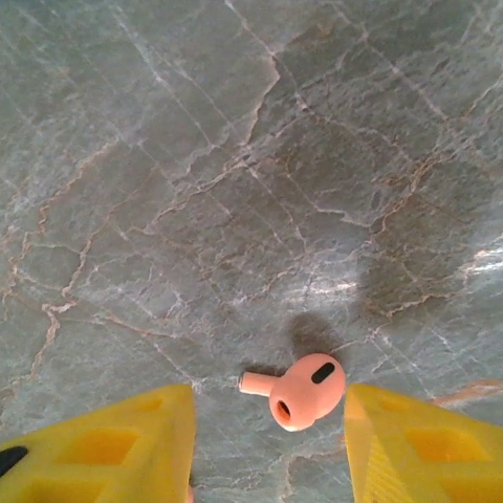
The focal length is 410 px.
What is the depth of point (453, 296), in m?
0.096
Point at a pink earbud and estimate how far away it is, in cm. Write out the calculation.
Location: (303, 391)
Edges: (288, 367), (304, 429)
Size in the image = sqrt((304 - 288)**2 + (429 - 367)**2) = 64 px
Real size ~ 1.6 cm
Depth = focal length * real size / size in the image = 410 * 1.6 / 64 = 10.2 cm
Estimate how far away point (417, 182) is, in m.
0.086
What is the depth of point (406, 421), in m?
0.072
